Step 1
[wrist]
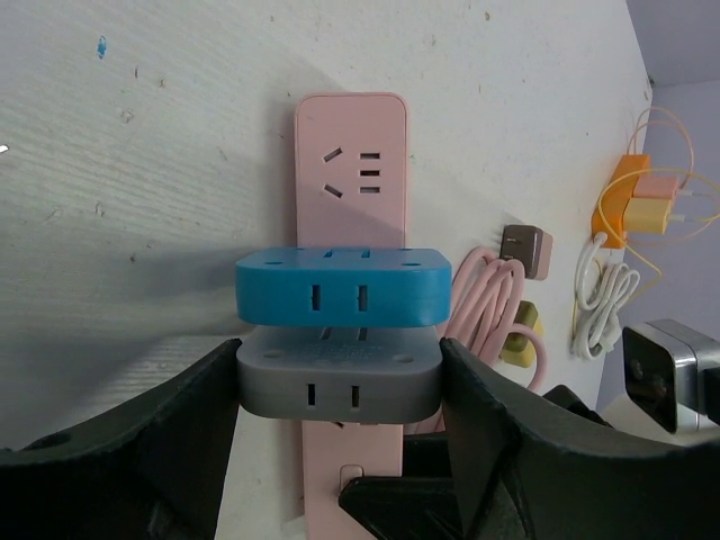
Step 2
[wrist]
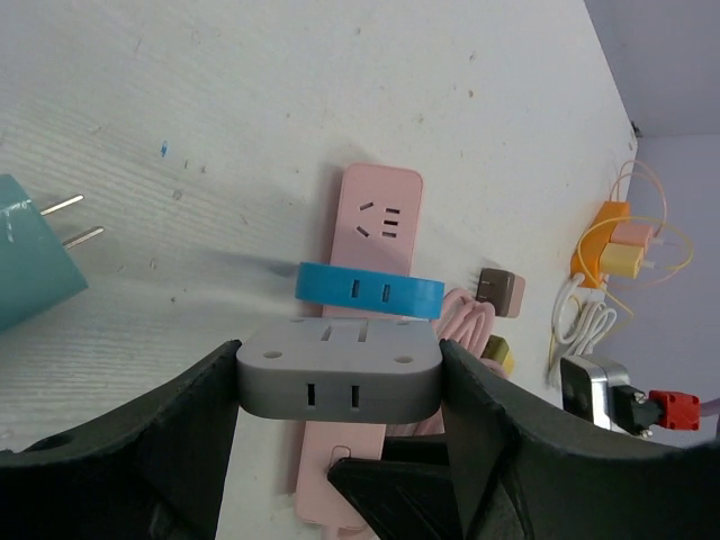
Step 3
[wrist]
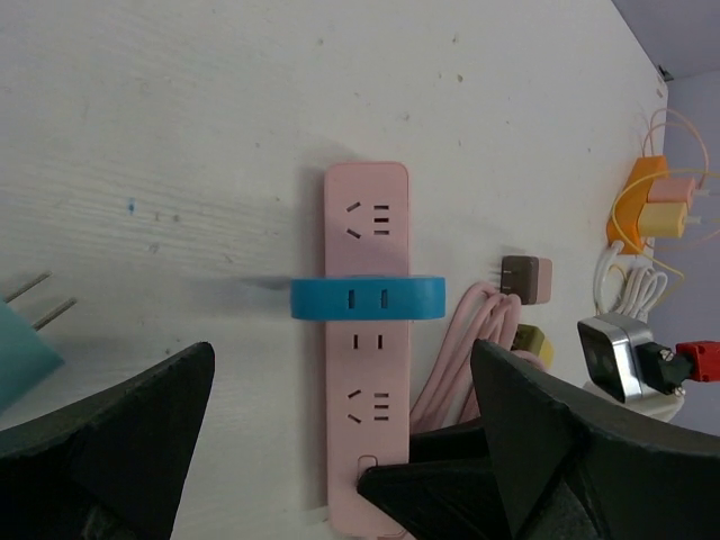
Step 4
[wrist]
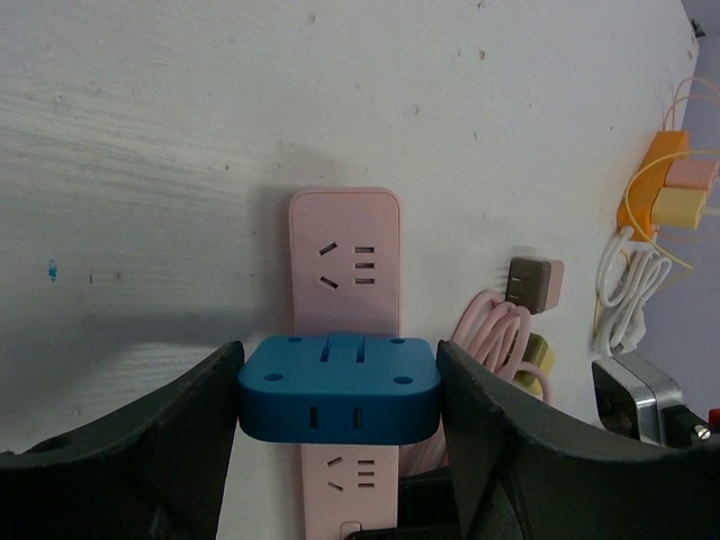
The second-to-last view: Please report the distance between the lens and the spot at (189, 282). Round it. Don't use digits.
Eight inches.

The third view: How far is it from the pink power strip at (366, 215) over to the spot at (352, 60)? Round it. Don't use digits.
Four inches.

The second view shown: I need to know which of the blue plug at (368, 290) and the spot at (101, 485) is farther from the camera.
The blue plug at (368, 290).

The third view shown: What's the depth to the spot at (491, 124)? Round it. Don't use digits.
Fourteen inches.

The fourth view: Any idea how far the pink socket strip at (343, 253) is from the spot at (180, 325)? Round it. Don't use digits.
Three inches.

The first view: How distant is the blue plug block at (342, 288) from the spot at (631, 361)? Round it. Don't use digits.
Seven inches.

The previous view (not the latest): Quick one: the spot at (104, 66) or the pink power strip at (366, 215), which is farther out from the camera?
The pink power strip at (366, 215).

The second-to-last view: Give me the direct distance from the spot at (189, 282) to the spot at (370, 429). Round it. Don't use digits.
Five inches.

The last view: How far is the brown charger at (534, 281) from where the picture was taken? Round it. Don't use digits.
Thirteen inches.

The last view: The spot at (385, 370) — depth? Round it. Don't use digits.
Five inches.

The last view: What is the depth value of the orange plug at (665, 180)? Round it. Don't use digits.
Nineteen inches.

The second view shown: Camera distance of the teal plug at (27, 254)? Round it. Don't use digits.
Five inches.

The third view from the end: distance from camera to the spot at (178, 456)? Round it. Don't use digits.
Three inches.

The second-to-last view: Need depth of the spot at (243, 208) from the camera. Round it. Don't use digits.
Eight inches.

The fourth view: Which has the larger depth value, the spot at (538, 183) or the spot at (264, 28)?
The spot at (538, 183).

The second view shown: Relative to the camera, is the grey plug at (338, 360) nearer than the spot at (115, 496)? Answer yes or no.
No.

